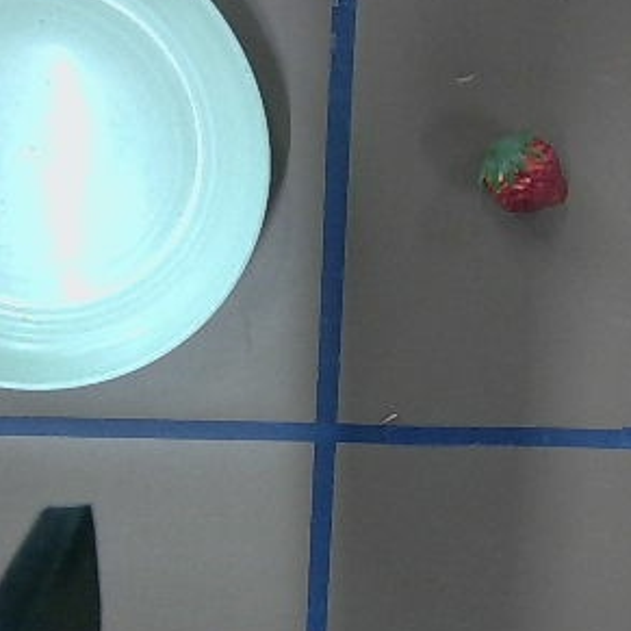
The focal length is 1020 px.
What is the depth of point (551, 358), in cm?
45.9
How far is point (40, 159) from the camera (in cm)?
42.1
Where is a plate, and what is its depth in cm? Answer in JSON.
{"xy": [18, 159], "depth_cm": 42.1}
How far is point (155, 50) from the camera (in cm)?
40.4
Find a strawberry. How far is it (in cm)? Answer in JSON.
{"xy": [523, 176], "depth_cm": 40.6}
